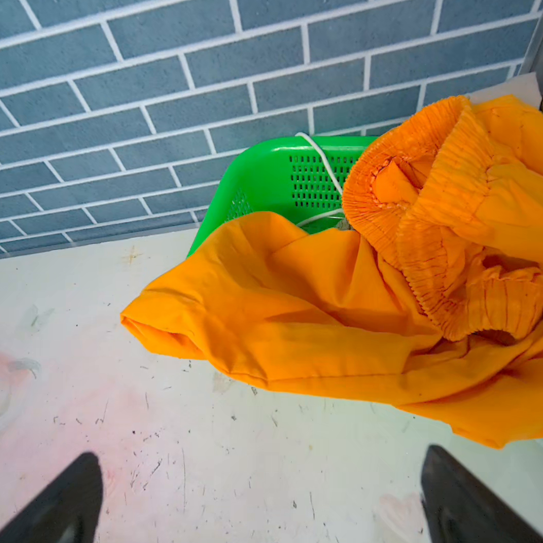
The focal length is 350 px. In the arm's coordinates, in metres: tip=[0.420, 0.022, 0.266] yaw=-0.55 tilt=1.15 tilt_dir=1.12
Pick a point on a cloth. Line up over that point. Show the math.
Cloth: at (296, 308)
Spot straight below the gripper: (312, 527)
Offset right in the picture ~ 0.008 m (as if seen from straight overhead; perspective puts the point's pixel left of the landing spot)
Offset up in the picture ~ 0.140 m
Picture right, in the arm's axes = (cos(yaw), sin(yaw)) = (cos(-0.55), sin(-0.55)) = (0.853, -0.523)
Picture up, in the arm's axes = (-sin(yaw), cos(yaw)) = (0.523, 0.853)
Move = offset right * picture right + offset up * picture up = 0.008 * (0.853, -0.523) + 0.140 * (0.523, 0.853) = (0.080, 0.115) m
Goal = tip + move = (0.420, 0.022) + (0.080, 0.115) = (0.500, 0.137) m
Distance to move = sqrt(0.080**2 + 0.115**2) = 0.140 m
Lined up before the move (within 0.02 m)? 0.140 >= 0.02, so no
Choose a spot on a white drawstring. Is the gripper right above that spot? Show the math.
White drawstring: at (300, 134)
Spot straight below the gripper: (312, 527)
Offset right in the picture ~ 0.031 m (as if seen from straight overhead; perspective puts the point's pixel left of the landing spot)
Offset up in the picture ~ 0.349 m
Picture right, in the arm's axes = (cos(yaw), sin(yaw)) = (cos(-0.55), sin(-0.55)) = (0.853, -0.523)
Picture up, in the arm's axes = (-sin(yaw), cos(yaw)) = (0.523, 0.853)
Move = offset right * picture right + offset up * picture up = 0.031 * (0.853, -0.523) + 0.349 * (0.523, 0.853) = (0.209, 0.281) m
Goal = tip + move = (0.420, 0.022) + (0.209, 0.281) = (0.629, 0.303) m
Distance to move = sqrt(0.209**2 + 0.281**2) = 0.350 m
Lined up (within 0.02 m)? 0.350 >= 0.02, so no
